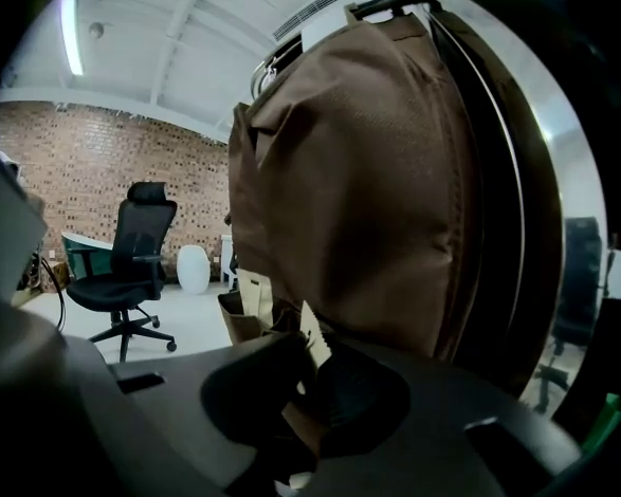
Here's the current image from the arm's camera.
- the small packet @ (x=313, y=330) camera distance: 100 millimeters
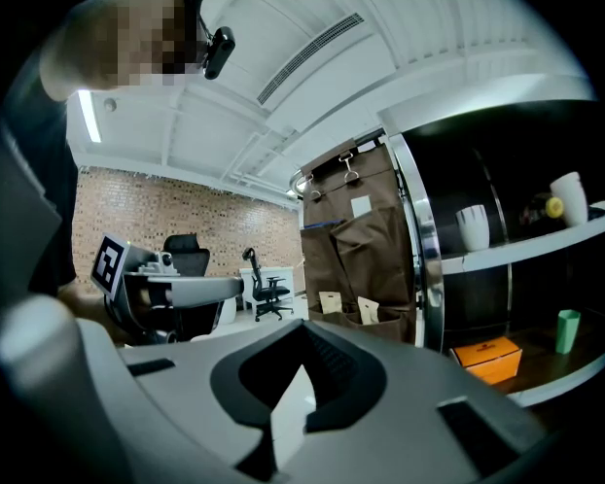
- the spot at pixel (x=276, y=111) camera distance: 1389 millimeters
